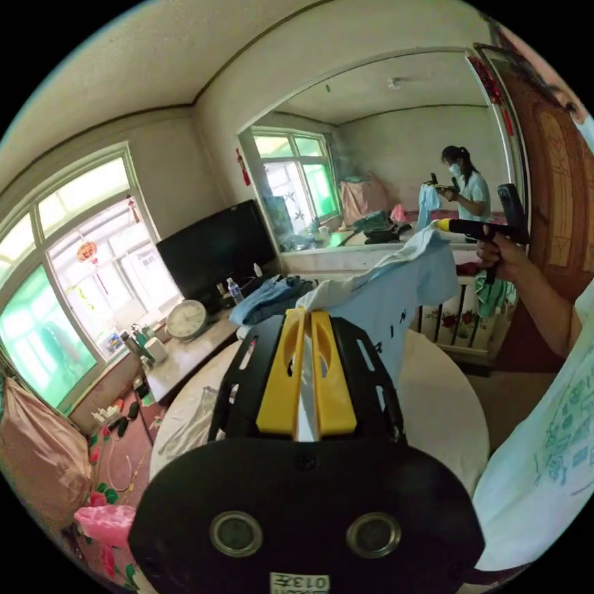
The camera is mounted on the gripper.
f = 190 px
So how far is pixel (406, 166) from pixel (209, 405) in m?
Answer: 3.95 m.
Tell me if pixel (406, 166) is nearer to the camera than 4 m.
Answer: Yes.
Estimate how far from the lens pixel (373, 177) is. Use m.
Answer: 2.89 m.
